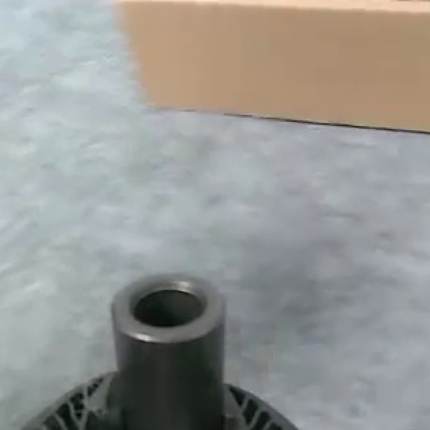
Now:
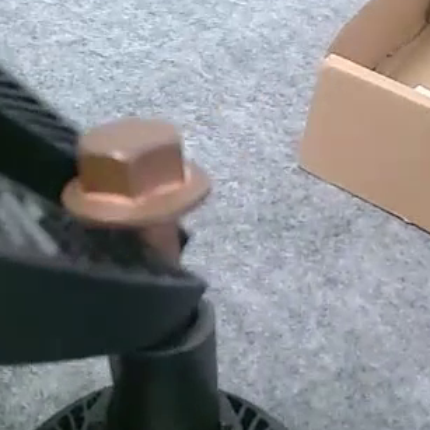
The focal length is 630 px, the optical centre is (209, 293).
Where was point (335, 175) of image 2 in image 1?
[185, 100]
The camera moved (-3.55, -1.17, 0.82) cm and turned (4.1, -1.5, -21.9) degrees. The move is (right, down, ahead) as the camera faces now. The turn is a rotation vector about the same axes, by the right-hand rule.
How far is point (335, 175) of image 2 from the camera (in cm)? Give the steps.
Same point in image 1: (185, 100)
Lens distortion: small
With the camera's turn undone = (185, 100) rotated by (-4.1, 1.5, 21.9) degrees = (265, 155)
Parallax in x = 265 - 335 = -70 px
Pixels from centre = 265 - 209 = 56 px
Depth = (focal length * move right - pixels from centre * move ahead) / parallax = (630 * (-3.55) - 56 * 0.82) / (-70) = (-2236.5 - 45.92) / (-70) = -2282.42 / (-70) = 32.6 cm
